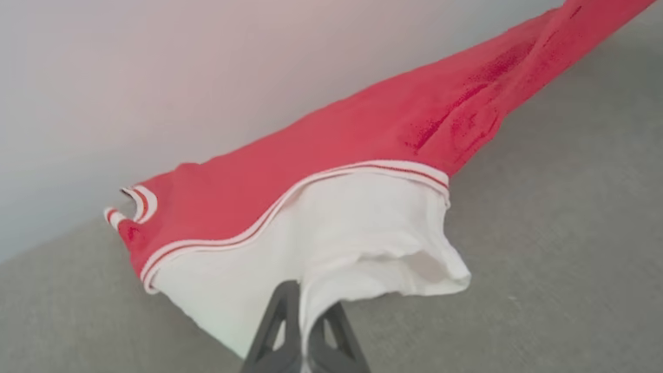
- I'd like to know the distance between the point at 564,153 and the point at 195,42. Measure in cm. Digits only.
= 31.9
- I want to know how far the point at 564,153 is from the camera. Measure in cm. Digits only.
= 31.3
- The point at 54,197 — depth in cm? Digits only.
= 44.2
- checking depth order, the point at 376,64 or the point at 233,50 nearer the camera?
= point at 233,50
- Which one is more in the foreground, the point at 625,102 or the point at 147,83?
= point at 625,102
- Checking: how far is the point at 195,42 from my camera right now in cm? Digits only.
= 39.0
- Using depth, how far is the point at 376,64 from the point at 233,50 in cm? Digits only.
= 16.4
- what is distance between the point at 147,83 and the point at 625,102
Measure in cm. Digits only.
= 40.5
